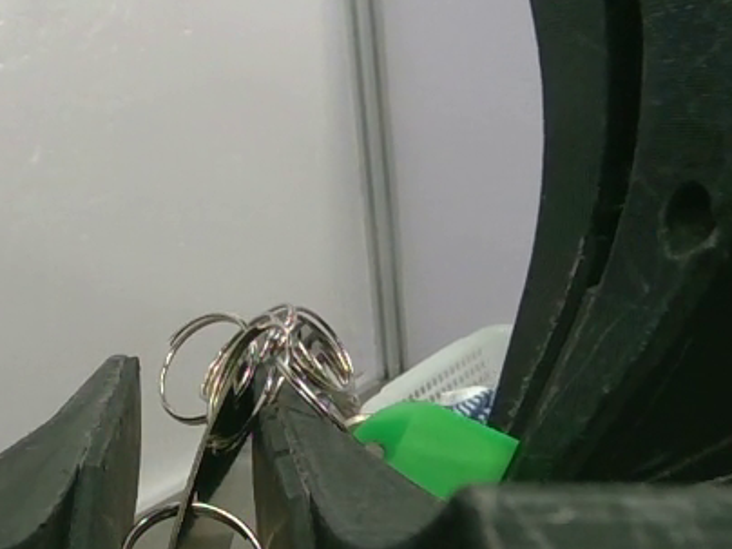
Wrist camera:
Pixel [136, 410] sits fourteen centimetres from the camera.
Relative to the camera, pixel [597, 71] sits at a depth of thirteen centimetres.
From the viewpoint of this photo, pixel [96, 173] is seventy-three centimetres away.
